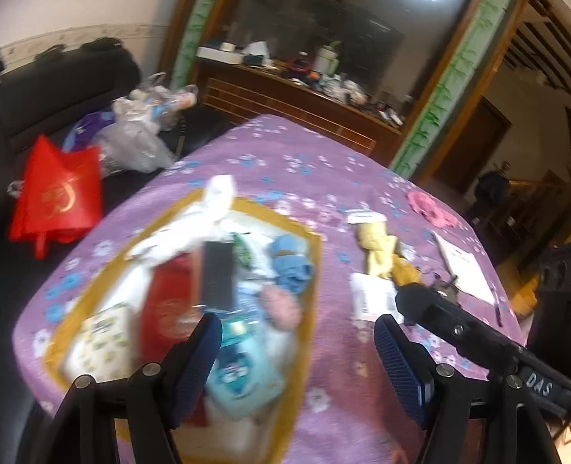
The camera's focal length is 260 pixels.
What's the camera's distance to the wooden sideboard at pixel (294, 104) in centimetres? Format: JSON -> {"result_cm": 123.5}
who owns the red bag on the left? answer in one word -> unknown
Tell me how far it is between the wooden sideboard at pixel (294, 104) and the spot at pixel (276, 319). Answer in centimetres. Format: JSON -> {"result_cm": 125.1}
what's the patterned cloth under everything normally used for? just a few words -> covering and protecting a table
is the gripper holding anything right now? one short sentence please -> no, the gripper looks open and isn't holding anything.
The spot at pixel (170, 197) — depth in centimetres? Format: JSON -> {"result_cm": 33.9}
Which lies at the greater depth: the spot at pixel (326, 458) or the spot at pixel (220, 71)? Format: JSON -> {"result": "spot at pixel (220, 71)"}
